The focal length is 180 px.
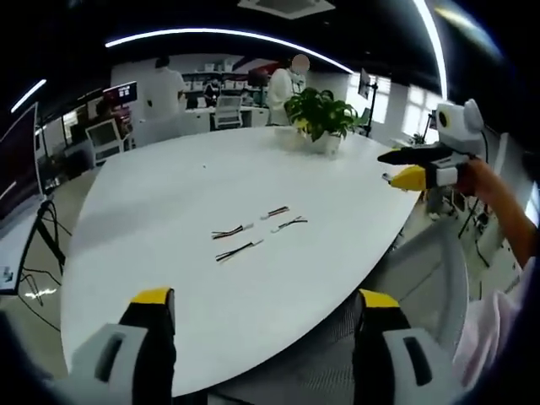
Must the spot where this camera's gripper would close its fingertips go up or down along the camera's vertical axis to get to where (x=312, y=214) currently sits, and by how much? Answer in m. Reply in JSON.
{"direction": "up", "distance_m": 0.035}

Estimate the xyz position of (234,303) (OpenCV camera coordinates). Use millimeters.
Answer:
(-53, 143, 238)

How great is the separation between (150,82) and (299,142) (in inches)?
105.50

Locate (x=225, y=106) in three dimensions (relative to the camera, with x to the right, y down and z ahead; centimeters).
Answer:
(-82.6, -193.5, 292.1)

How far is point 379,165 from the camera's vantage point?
84.8 cm

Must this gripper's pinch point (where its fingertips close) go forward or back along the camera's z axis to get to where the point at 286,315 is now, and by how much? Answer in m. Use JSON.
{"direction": "forward", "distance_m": 0.103}

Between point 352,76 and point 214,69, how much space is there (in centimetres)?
418.9

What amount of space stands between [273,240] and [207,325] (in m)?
0.207

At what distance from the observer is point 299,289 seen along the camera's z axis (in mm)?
266

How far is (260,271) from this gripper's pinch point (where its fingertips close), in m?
0.177

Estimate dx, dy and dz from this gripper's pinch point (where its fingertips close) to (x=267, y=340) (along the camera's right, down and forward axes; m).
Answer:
(0.000, 0.129, 0.070)

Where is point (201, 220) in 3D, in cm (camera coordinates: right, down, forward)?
(-15.3, 2.7, 38.2)

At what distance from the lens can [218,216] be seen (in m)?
0.399

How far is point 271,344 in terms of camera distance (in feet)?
0.620

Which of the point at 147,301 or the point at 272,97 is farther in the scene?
the point at 272,97

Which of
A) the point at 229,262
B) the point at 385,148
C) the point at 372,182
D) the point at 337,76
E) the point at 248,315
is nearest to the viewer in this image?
the point at 248,315

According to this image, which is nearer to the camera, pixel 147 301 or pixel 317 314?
pixel 147 301

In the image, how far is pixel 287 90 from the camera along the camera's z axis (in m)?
1.475

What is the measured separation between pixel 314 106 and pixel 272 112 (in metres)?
1.036

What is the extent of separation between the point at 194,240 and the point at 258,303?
181 mm

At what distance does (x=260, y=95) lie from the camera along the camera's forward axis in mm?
4075

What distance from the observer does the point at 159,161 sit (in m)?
0.656

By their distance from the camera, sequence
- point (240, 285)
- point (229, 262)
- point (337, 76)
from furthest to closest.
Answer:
point (337, 76), point (229, 262), point (240, 285)

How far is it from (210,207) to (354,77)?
19.951ft

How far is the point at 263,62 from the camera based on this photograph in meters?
4.167

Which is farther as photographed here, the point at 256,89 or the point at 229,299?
the point at 256,89

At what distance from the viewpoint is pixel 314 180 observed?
23.12 inches
